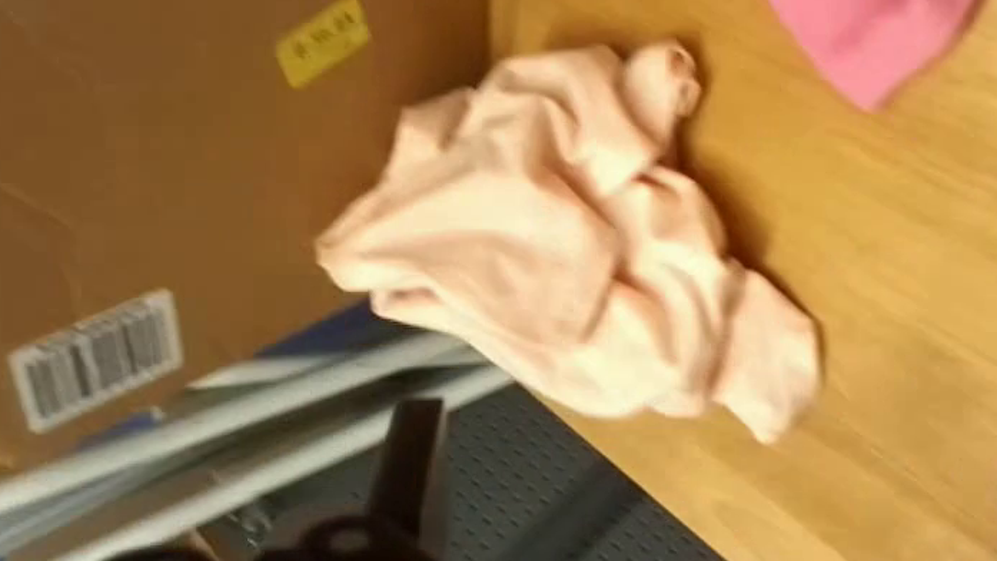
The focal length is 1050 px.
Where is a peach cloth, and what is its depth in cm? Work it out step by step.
Position in the image: (531, 241)
Edges: (400, 116), (807, 317)
Apparent size = sqrt((807 - 400)**2 + (317 - 116)**2) = 454 px
True size ~ 22.6 cm
Depth = focal length * true size / apparent size = 1050 * 22.6 / 454 = 52.3 cm
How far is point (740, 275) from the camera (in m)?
0.49
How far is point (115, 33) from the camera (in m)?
0.42
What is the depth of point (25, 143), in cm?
41.7
